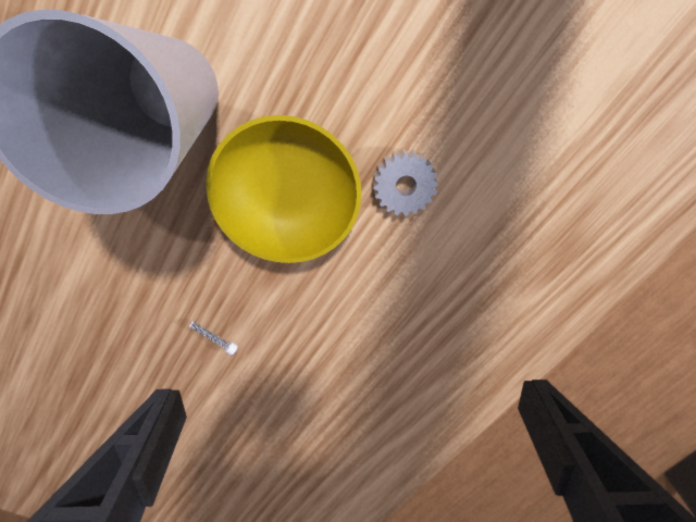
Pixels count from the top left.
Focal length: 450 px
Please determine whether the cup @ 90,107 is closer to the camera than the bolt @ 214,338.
yes

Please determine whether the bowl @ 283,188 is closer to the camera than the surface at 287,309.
yes

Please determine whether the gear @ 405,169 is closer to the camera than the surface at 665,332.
yes

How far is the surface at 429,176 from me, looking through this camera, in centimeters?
I'd say 29.4 centimeters.

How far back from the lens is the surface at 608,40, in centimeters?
Close to 26.9 centimeters.

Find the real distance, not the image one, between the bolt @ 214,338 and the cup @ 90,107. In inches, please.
They're about 7.5 inches apart.

